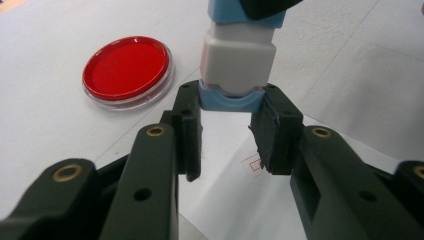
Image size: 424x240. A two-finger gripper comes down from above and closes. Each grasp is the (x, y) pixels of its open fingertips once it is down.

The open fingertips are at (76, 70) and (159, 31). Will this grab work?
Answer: No

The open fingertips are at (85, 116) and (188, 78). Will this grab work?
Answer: No

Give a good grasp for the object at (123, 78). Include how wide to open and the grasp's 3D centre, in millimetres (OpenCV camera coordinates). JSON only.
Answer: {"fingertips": [[85, 98], [175, 54]], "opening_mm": 90, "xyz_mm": [-71, -40, 196]}

